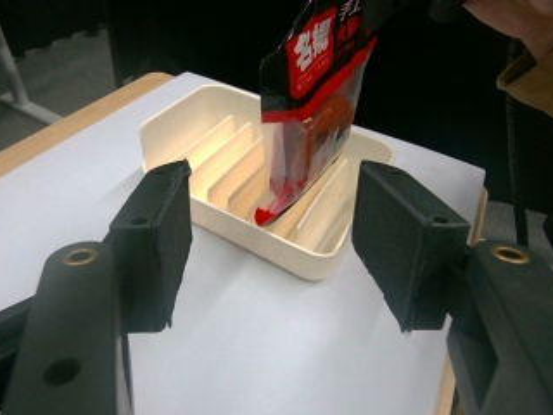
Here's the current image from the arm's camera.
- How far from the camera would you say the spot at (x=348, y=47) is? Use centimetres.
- 21.1 cm
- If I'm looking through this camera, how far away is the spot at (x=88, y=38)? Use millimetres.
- 2356 mm
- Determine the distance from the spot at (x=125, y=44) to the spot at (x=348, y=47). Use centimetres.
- 146.1 cm
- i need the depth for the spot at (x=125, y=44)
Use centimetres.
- 141.3 cm
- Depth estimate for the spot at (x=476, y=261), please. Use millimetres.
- 75 mm
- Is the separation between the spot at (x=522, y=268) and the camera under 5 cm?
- no
